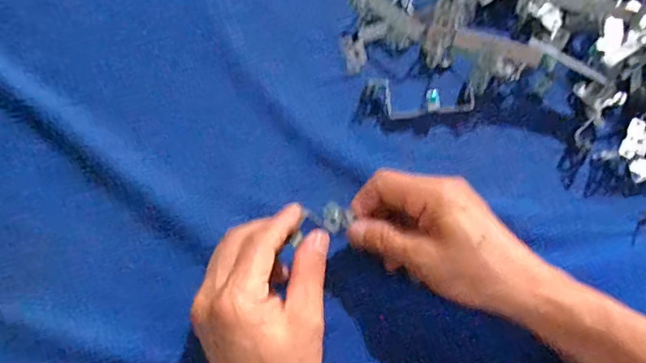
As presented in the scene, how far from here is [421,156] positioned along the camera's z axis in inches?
16.78

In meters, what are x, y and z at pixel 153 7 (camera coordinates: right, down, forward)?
(-0.152, -0.157, 0.482)

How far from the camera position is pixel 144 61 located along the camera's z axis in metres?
0.460

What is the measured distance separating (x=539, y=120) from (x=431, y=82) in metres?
0.099

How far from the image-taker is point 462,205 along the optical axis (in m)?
0.313

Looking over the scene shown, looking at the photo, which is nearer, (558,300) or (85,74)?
(558,300)

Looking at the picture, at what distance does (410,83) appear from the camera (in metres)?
0.445

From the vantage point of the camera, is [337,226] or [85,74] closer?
[337,226]

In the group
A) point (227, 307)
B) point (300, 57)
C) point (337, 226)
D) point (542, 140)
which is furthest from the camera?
point (300, 57)

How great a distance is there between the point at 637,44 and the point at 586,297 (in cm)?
21.6

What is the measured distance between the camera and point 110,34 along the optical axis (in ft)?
1.538

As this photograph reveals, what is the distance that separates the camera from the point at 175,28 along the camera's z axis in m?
0.473

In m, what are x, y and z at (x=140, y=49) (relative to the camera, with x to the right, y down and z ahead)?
(-0.159, -0.114, 0.464)

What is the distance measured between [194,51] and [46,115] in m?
0.133

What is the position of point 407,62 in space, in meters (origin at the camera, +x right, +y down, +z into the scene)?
(0.077, -0.105, 0.452)

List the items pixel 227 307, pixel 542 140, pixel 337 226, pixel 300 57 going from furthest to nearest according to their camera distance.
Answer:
pixel 300 57 → pixel 542 140 → pixel 337 226 → pixel 227 307

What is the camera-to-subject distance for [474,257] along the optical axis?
301 mm

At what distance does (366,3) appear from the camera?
441 mm

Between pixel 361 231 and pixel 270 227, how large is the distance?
65 mm

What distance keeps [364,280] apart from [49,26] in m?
0.362

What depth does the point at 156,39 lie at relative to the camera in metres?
0.468

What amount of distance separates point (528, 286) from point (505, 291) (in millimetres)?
14

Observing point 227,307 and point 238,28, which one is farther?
point 238,28
